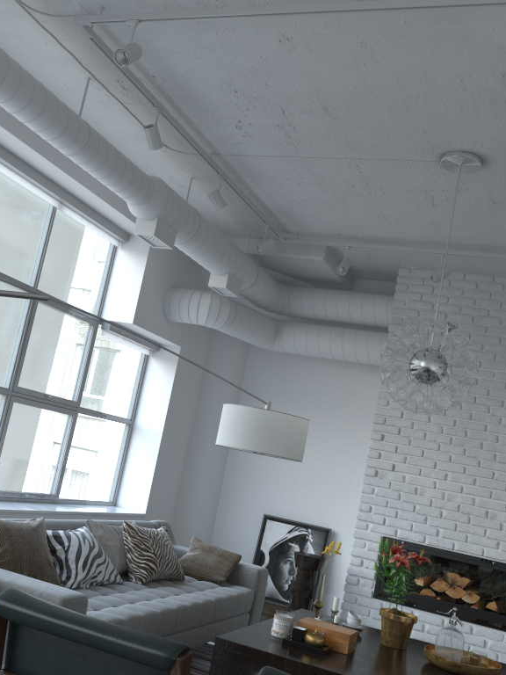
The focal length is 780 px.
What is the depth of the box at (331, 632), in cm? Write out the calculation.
Endpoints: (296, 623), (356, 641)
Actual span ≈ 31.3 cm
Apparent span = sqrt((356 - 296)^2 + (641 - 623)^2) = 63 px
Depth = focal length * actual span / apparent span = 780 * 31.3 / 63 = 387.5 cm
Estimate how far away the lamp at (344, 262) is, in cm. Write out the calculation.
Endpoints: (348, 248), (336, 271)
Actual span ≈ 21.8 cm
Apparent span = sqrt((348 - 336)^2 + (271 - 248)^2) = 26 px
Depth = focal length * actual span / apparent span = 780 * 21.8 / 26 = 654.0 cm
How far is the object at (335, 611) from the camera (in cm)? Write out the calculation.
Endpoints: (337, 596), (333, 623)
Actual span ≈ 15.6 cm
Apparent span = sqrt((337 - 333)^2 + (623 - 596)^2) = 27 px
Depth = focal length * actual span / apparent span = 780 * 15.6 / 27 = 450.7 cm
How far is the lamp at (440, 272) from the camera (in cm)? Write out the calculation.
Endpoints: (447, 253), (432, 282)
Actual span ≈ 26.0 cm
Apparent span = sqrt((447 - 432)^2 + (282 - 253)^2) = 33 px
Depth = focal length * actual span / apparent span = 780 * 26.0 / 33 = 614.5 cm
